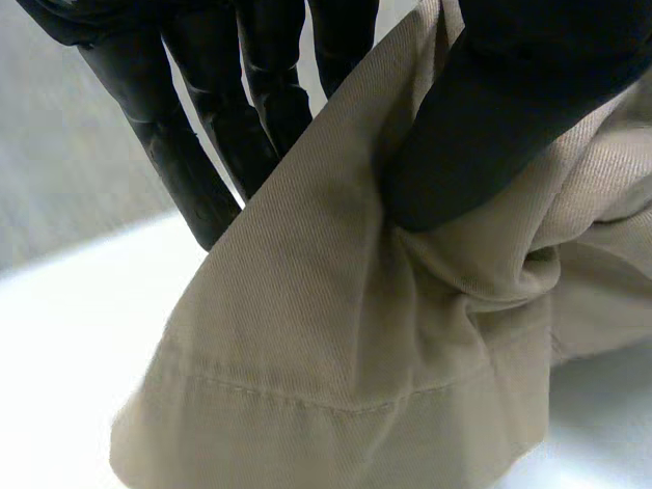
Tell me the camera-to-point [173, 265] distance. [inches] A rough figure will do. 19
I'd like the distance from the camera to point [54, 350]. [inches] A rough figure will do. 15
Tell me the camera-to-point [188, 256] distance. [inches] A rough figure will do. 20
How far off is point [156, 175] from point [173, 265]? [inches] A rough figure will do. 10
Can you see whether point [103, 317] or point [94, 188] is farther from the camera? point [94, 188]
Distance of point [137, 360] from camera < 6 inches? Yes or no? no
